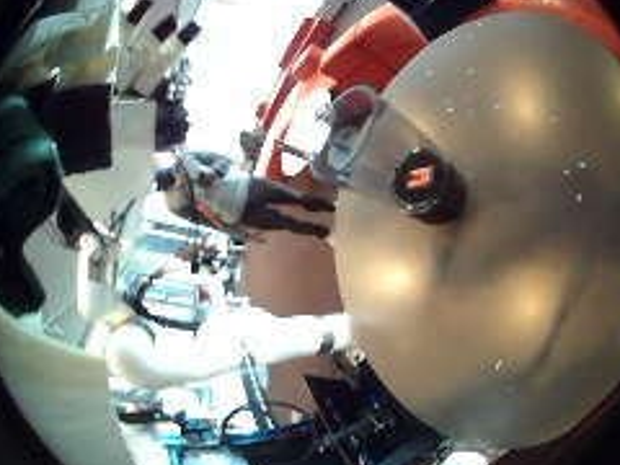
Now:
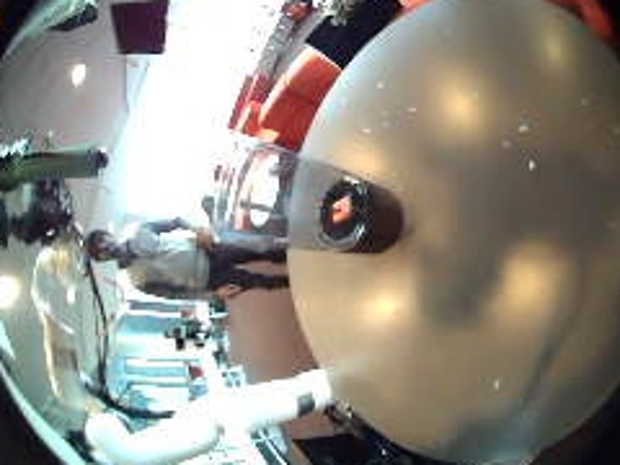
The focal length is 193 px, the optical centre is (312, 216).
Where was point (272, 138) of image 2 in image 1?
[327, 86]
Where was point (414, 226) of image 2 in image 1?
[474, 209]
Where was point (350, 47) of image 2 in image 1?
[439, 21]
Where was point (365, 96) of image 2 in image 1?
[453, 76]
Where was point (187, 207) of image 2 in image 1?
[227, 141]
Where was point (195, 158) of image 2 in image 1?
[241, 91]
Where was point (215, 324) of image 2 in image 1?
[232, 255]
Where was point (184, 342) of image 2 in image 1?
[199, 267]
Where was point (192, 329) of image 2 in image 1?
[209, 256]
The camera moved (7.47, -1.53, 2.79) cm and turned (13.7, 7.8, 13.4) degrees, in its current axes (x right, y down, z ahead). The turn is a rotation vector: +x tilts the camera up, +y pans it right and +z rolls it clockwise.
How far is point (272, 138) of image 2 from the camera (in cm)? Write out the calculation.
Same point in image 1: (327, 86)
Lens distortion: too large to triangulate
Depth: about 186.1 cm
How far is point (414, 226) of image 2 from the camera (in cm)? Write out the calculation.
Same point in image 1: (474, 209)
Lens distortion: too large to triangulate
Depth: about 27.2 cm
